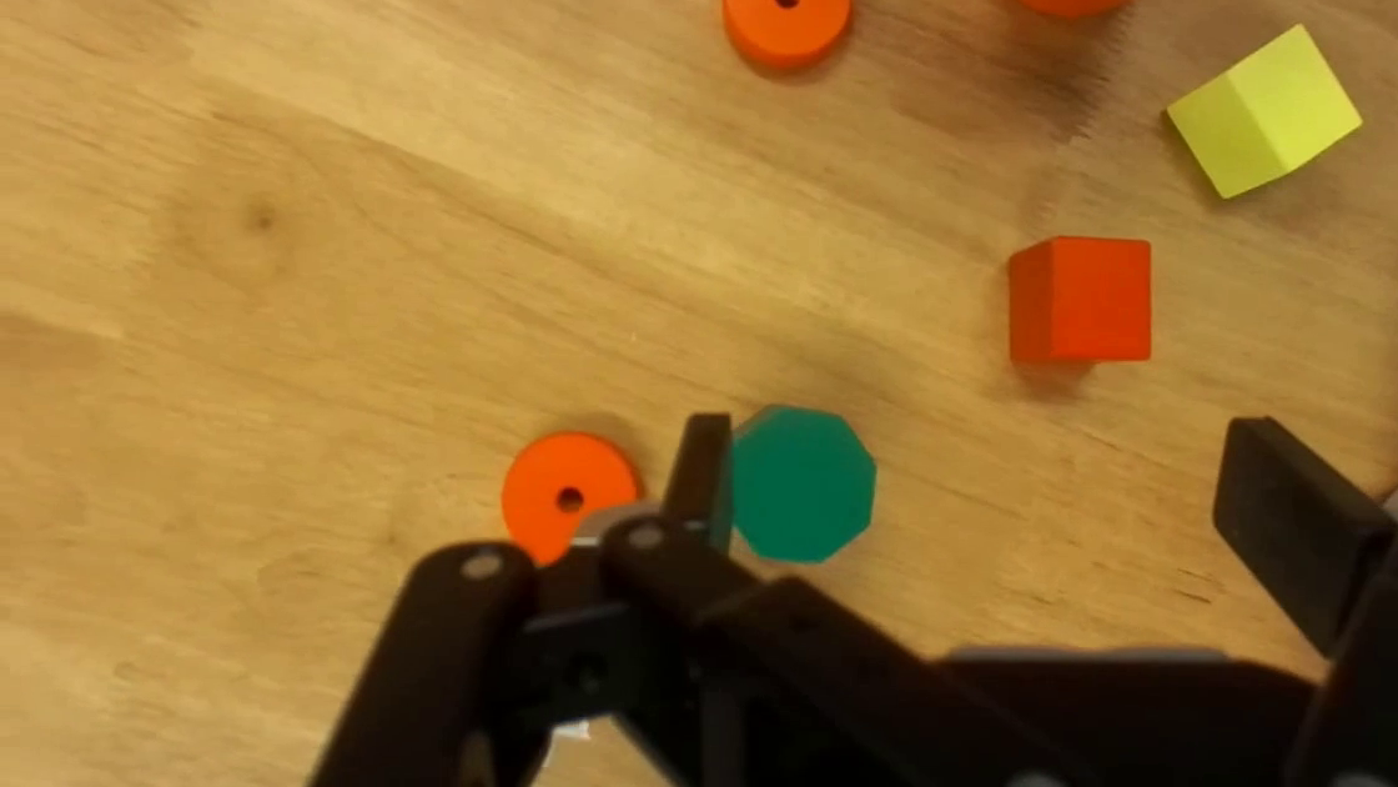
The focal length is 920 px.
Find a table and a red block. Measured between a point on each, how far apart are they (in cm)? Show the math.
Table: pixel (373, 239), depth ≈ 25.3 cm
Red block: pixel (1095, 301), depth ≈ 24.3 cm
Difference across the image ≈ 19.6 cm
Depth difference = 25.3 - 24.3 = 1.0 cm
Total distance = √(difference across the image² + depth difference²) = √(19.6² + 1.0²) = 19.6 cm
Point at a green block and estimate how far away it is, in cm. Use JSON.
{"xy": [805, 486], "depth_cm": 22.4}
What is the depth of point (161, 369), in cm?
24.4
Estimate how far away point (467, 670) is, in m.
0.09
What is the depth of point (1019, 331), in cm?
26.6
